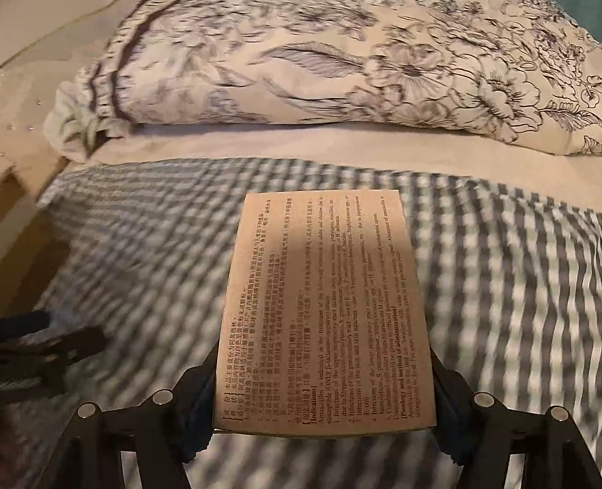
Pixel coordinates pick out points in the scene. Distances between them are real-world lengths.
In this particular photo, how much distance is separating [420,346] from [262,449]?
4.37 inches

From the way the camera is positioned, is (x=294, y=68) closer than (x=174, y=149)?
Yes

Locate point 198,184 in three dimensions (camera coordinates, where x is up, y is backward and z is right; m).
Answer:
(0.071, -0.315, -0.121)

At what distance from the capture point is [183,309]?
0.20m

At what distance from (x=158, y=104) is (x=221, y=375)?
0.42 metres

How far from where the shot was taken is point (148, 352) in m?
0.18

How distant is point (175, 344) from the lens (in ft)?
0.60

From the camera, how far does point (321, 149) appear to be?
323 millimetres

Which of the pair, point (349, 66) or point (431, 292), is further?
point (349, 66)

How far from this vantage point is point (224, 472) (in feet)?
0.40

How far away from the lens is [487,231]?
18.1 cm

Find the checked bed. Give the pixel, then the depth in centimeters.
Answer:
(556, 325), 12.9 centimeters

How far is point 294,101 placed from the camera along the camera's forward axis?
310mm

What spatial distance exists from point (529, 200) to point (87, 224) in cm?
52.5

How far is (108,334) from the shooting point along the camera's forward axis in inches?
7.66

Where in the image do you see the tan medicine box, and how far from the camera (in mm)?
[324, 316], 96 mm

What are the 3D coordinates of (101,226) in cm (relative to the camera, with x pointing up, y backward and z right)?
(2.8, -30.5, -25.9)

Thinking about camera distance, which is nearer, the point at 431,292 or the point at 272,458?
the point at 272,458

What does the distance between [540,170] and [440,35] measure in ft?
0.68
